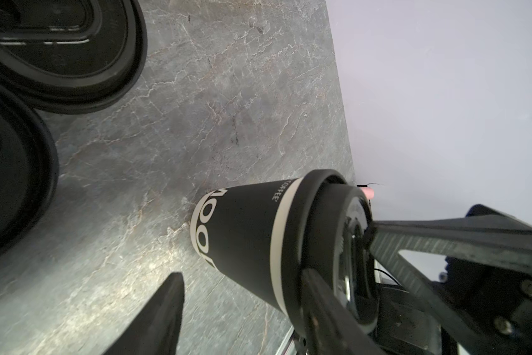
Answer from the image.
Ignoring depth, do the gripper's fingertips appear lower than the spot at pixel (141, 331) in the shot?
no

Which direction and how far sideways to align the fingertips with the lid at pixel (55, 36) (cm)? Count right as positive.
-8.7

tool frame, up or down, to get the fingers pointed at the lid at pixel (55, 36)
up

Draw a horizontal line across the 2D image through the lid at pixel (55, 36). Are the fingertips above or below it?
below

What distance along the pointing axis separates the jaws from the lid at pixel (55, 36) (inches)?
2.2

